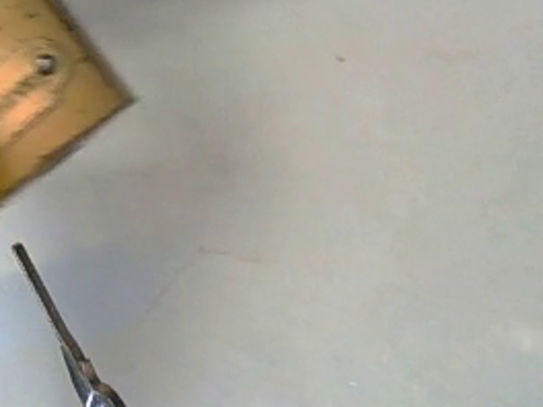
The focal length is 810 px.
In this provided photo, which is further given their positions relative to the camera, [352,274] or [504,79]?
[352,274]

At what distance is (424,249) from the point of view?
123mm

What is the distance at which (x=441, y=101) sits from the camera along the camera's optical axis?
4.51 inches

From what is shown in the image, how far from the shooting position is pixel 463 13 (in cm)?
10.9

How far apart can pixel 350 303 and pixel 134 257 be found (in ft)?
0.213

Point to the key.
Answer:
[66,334]

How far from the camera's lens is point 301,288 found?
0.144 m

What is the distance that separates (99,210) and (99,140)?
1.8 centimetres

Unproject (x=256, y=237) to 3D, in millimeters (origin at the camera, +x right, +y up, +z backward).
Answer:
(-3, -6, -150)

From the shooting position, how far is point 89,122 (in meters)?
0.114

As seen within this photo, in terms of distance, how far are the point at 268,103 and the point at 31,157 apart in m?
0.043

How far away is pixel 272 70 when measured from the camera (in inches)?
5.38

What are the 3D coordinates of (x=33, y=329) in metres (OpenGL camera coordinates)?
(-0.072, -0.039, -0.237)

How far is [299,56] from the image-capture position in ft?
0.432

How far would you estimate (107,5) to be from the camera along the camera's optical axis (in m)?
0.169

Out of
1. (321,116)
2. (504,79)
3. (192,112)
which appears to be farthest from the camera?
(192,112)

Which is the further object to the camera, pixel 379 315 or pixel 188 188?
pixel 188 188

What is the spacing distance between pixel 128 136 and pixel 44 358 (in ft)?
0.311
